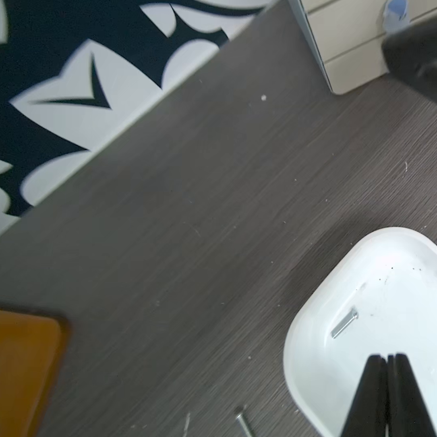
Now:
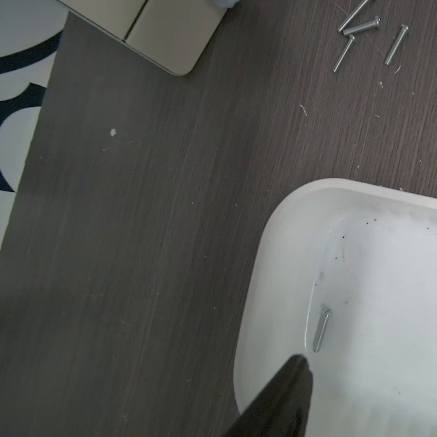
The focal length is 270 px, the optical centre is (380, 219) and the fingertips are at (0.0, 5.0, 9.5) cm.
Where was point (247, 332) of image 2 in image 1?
[313, 300]
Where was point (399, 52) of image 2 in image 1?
out of view
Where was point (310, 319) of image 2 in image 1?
[340, 312]
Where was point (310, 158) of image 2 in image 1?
[394, 201]
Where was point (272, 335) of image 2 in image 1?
[317, 309]
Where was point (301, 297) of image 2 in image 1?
[343, 292]
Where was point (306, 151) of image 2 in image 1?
[394, 194]
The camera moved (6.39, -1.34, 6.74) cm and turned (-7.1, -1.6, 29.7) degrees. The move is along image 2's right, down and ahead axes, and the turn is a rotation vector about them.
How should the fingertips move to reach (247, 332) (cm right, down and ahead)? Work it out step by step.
Same point in image 1: (313, 300)
Lens distortion: small
With the camera's turn undone = (313, 300) rotated by (7.1, 1.6, -29.7) degrees = (361, 285)
Shift in x = 361 - 247 = 114 px
Pixels from centre = 361 - 380 = -19 px
Depth = (focal length · move right - pixels from centre · move ahead) / shift = (270 · 6.39 - (-19) · 6.74) / 114 = (1725.3 - (-128.06)) / 114 = 1853.36 / 114 = 16.3 cm
Right of the camera ≈ -8.0 cm
Down from the camera ≈ 6.4 cm
Offset = (right, down, depth) - fingertips = (-8.0, 6.4, 16.3) - (0.0, 5.0, 9.5) = (-8.0, 1.4, 6.8) cm
If I closed now, would that point be between the fingertips? no
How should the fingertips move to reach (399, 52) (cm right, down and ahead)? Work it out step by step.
Same point in image 1: out of view, so can't triangulate
Depth by eye ≈ 22.5 cm
Right of the camera ≈ 1.5 cm
Down from the camera ≈ -13.0 cm
Offset = (right, down, depth) - fingertips = (1.5, -13.0, 22.5) - (0.0, 5.0, 9.5) = (1.5, -18.0, 13.0) cm
If I closed now, would that point be between the fingertips? no
